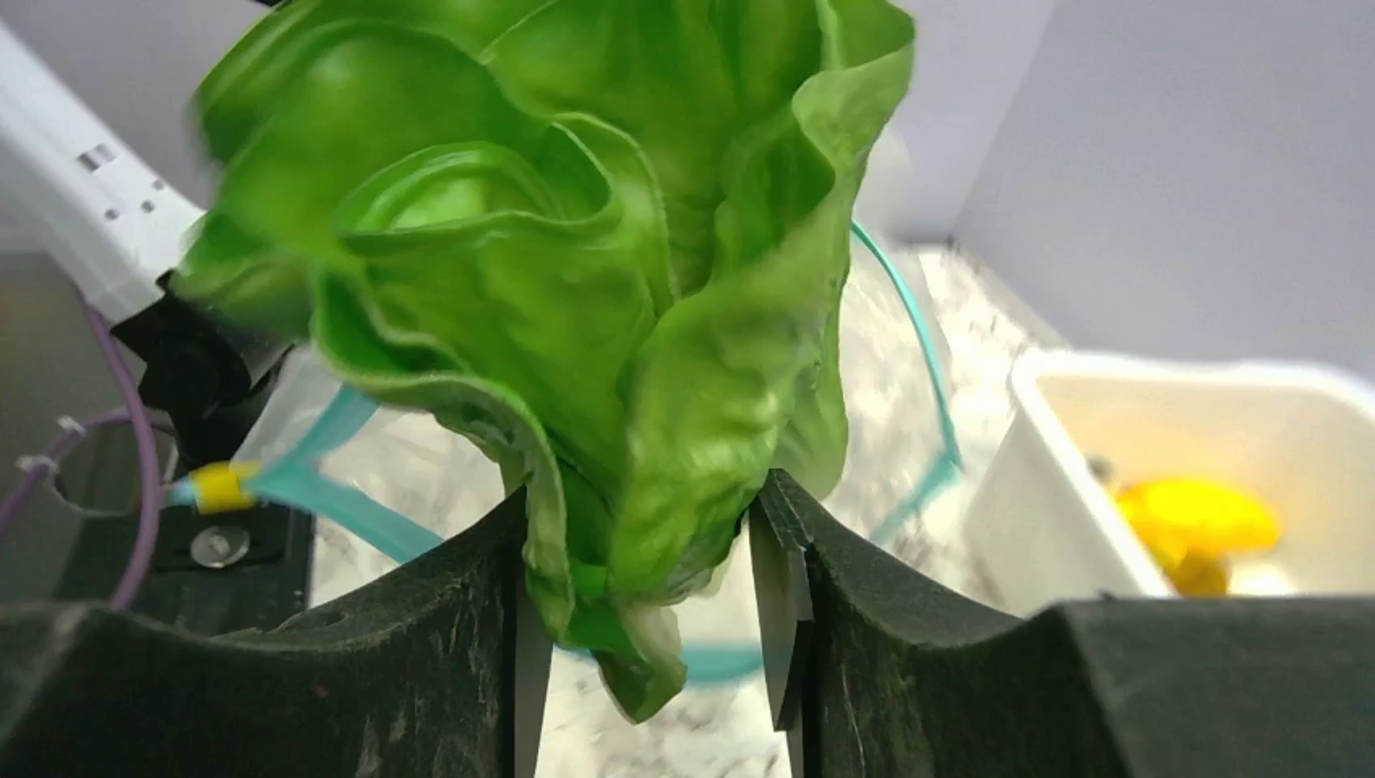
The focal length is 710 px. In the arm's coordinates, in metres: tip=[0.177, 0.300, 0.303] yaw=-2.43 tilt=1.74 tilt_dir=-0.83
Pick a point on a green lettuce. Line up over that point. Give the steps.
Green lettuce: at (542, 182)
Spot straight below the gripper: (660, 480)
Error right in the image ≈ -0.028 m
Error up in the image ≈ -0.003 m
Image right, in the arm's axes = (cos(yaw), sin(yaw)) = (cos(-2.43), sin(-2.43)) = (-0.757, -0.653)
Image up, in the arm's axes = (-sin(yaw), cos(yaw)) = (0.653, -0.757)
Move = error right × image right + error up × image up = -0.028 × (-0.757, -0.653) + (-0.003) × (0.653, -0.757) = (0.019, 0.021) m
Target = tip + move = (0.177, 0.300) + (0.019, 0.021) = (0.196, 0.321) m
Distance to move = √(0.019² + 0.021²) = 0.028 m
Lined up already (within 0.02 m)? 0.028 ≥ 0.02, so no
